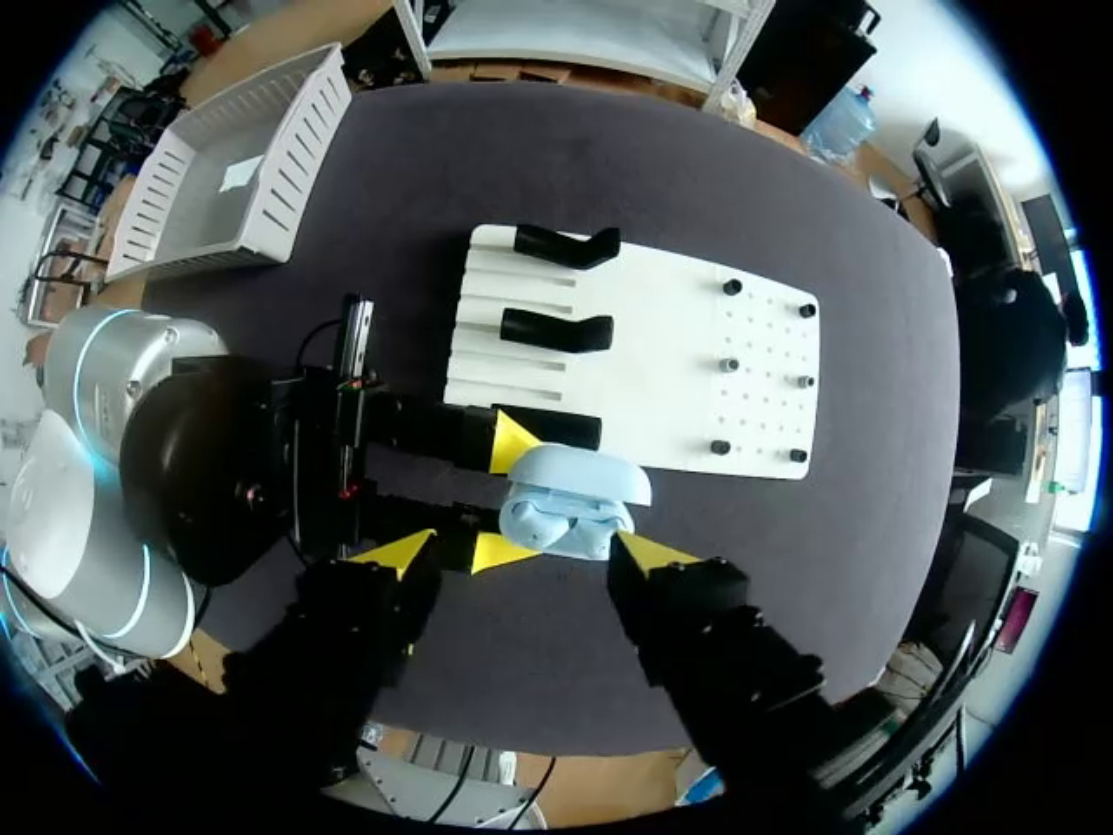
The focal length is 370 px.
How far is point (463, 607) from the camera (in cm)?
25.5
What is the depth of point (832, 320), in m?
0.25
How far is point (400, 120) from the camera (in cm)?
25.8
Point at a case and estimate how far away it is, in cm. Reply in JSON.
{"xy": [567, 508], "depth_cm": 12.5}
